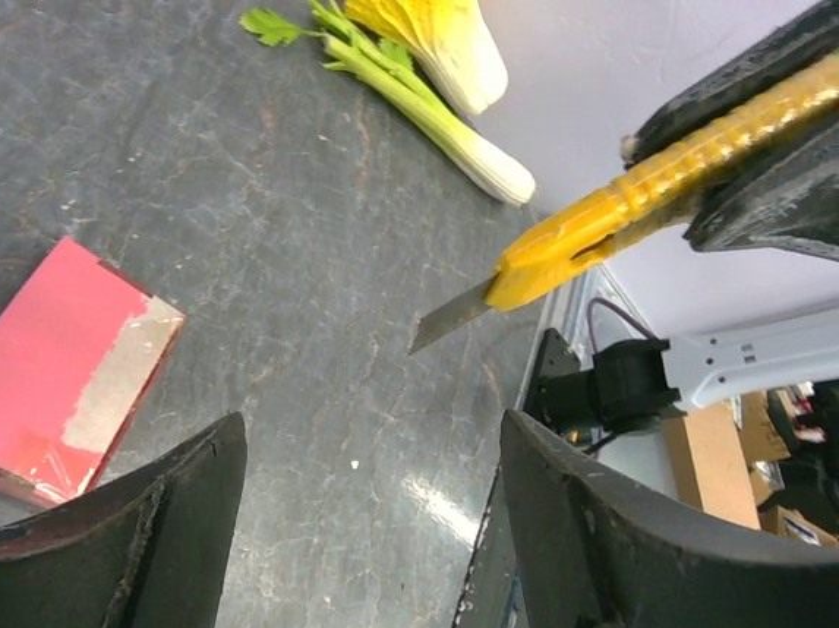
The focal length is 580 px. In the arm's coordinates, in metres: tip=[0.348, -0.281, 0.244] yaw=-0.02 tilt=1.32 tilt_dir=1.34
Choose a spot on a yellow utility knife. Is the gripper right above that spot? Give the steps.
Yellow utility knife: at (655, 196)
Spot straight below the gripper: (108, 509)
Gap right in the image ≈ 0.002 m
Gap up in the image ≈ 0.027 m
Image right, in the arm's axes = (cos(yaw), sin(yaw)) = (cos(-0.02), sin(-0.02)) = (1.000, -0.020)
Image up, in the arm's axes = (-sin(yaw), cos(yaw)) = (0.020, 1.000)
Move = gap right × image right + gap up × image up = 0.002 × (1.000, -0.020) + 0.027 × (0.020, 1.000) = (0.003, 0.027) m
Goal = tip + move = (0.348, -0.281) + (0.003, 0.027) = (0.351, -0.254) m
Length of the move = √(0.003² + 0.027²) = 0.027 m
Lined up (within 0.02 m)? 0.027 ≥ 0.02, so no
